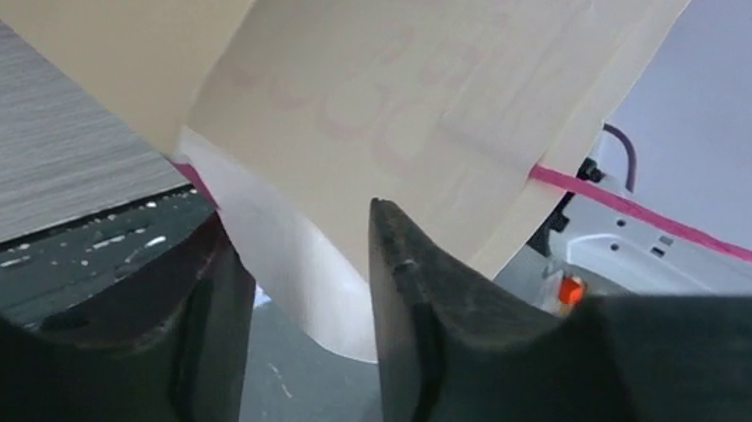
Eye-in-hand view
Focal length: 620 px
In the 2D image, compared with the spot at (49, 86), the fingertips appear lower.
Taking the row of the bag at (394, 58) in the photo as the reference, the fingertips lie below it.
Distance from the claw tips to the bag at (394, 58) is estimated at 9.8 cm.
